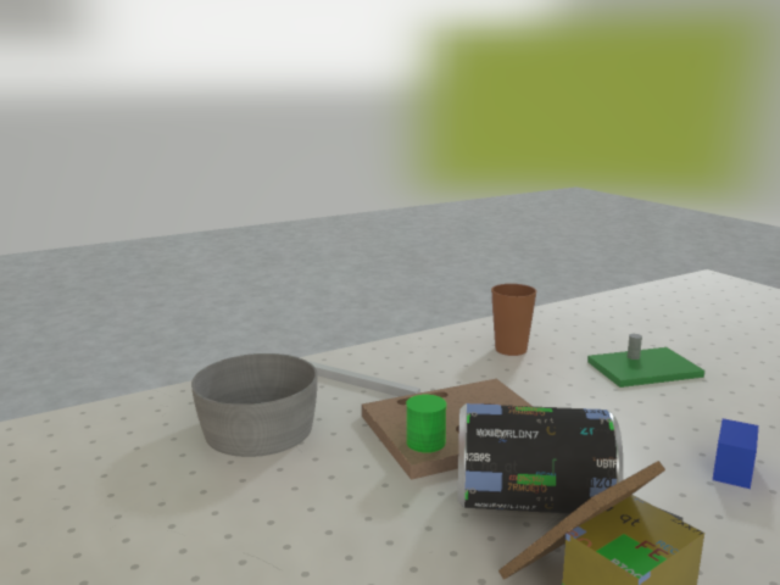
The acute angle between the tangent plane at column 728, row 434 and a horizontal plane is 0 degrees.
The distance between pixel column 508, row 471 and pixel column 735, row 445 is 190 millimeters.
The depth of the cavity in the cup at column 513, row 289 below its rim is 67 millimeters.
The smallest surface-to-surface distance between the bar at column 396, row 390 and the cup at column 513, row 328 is 141 millimeters.
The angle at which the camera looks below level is 18 degrees.
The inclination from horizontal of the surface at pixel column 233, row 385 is 82 degrees.
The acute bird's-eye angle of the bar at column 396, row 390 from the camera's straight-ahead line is 59 degrees.
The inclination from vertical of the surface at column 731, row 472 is 0 degrees.
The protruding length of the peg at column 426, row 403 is 36 millimeters.
